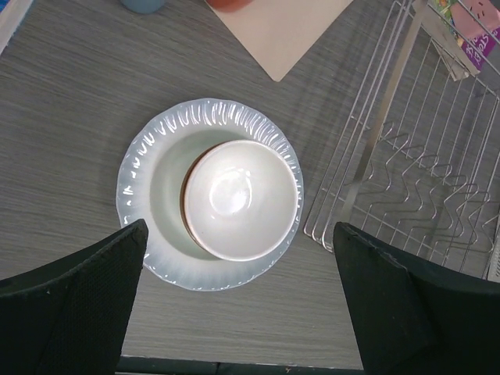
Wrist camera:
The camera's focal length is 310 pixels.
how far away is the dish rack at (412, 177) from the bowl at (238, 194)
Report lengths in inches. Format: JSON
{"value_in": 13.2}

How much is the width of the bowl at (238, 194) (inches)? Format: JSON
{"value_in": 4.6}

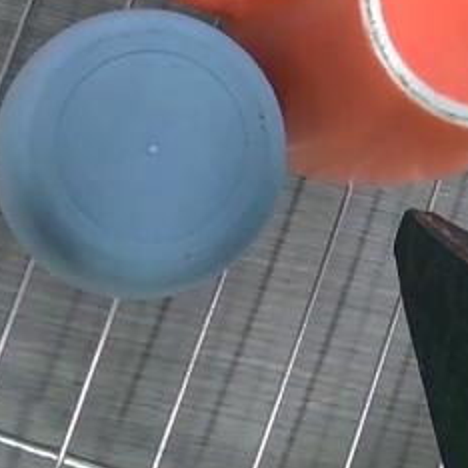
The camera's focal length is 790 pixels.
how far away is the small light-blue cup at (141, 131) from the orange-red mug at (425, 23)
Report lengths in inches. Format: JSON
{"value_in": 2.5}

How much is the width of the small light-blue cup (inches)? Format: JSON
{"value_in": 2.2}

